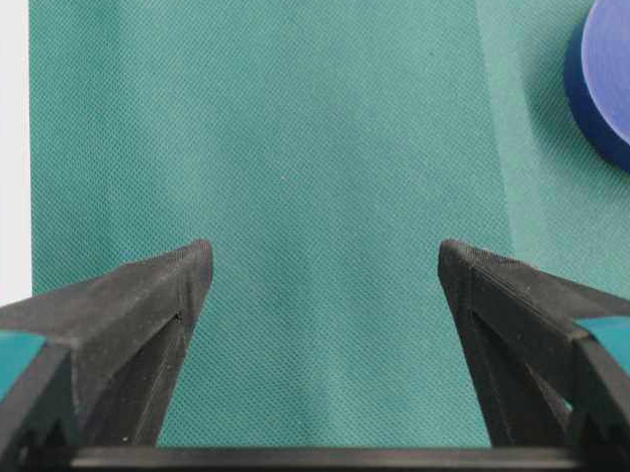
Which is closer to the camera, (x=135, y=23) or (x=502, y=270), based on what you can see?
(x=502, y=270)

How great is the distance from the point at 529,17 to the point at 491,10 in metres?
0.013

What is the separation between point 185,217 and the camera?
22.0cm

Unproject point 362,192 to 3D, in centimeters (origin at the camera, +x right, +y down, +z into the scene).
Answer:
(1.6, -1.5, 21.8)

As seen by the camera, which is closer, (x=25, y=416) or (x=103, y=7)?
(x=25, y=416)

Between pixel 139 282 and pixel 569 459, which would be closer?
pixel 569 459

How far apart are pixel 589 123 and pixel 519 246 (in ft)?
0.148

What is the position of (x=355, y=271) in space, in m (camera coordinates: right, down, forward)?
(0.013, 0.012, 0.214)

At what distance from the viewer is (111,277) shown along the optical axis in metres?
0.127

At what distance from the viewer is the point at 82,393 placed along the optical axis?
0.096 meters

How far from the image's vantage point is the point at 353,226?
0.710 feet

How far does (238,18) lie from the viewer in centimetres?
22.9

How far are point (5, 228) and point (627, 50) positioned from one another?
0.198 metres

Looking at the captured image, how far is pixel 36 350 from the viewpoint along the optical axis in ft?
0.299

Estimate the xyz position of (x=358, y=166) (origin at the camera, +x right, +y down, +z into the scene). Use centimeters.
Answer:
(1.5, -2.4, 21.9)

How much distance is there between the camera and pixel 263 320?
214mm

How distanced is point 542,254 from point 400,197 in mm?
50

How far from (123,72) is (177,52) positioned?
2.0cm

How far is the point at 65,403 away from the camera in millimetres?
90

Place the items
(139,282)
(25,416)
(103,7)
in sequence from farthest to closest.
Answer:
(103,7), (139,282), (25,416)

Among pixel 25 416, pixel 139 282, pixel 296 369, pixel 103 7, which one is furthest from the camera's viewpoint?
pixel 103 7

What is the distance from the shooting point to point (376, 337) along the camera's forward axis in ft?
0.693

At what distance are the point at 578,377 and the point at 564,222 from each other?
130 millimetres
